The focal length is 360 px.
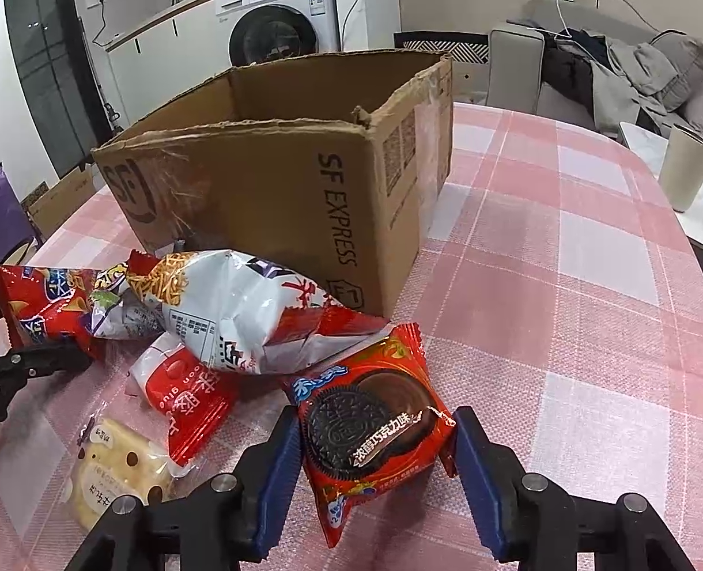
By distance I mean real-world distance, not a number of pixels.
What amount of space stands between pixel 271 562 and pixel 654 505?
0.199 m

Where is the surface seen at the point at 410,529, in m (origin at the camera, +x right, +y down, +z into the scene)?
(0.025, 0.107, 0.127)

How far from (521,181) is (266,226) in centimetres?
26.2

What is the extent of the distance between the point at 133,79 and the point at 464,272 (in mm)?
3172

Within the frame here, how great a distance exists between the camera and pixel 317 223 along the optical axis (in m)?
0.164

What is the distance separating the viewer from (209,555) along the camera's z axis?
48mm

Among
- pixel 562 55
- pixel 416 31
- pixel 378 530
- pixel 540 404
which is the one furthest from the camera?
pixel 416 31

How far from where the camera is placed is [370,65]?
0.258 metres

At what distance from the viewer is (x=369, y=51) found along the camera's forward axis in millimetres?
250

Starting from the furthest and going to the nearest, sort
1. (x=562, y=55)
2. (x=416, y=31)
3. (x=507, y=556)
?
(x=416, y=31) > (x=562, y=55) > (x=507, y=556)

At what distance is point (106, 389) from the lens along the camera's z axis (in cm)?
19.8

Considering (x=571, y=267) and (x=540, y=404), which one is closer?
(x=540, y=404)

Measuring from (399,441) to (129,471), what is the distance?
14.5cm

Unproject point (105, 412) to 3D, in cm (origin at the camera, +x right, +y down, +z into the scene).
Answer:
(-16.9, 7.9, 18.5)

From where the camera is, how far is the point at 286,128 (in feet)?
0.438

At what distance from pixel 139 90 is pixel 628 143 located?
10.342 feet

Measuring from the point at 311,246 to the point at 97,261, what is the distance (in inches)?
11.60

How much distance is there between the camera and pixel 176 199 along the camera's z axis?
0.200m

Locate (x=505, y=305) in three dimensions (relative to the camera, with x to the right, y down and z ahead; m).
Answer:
(0.097, 0.011, 0.209)

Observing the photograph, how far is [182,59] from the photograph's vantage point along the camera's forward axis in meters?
1.881

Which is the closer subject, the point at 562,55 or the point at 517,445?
the point at 517,445

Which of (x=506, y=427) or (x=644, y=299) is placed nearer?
(x=506, y=427)

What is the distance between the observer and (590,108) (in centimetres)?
105.9
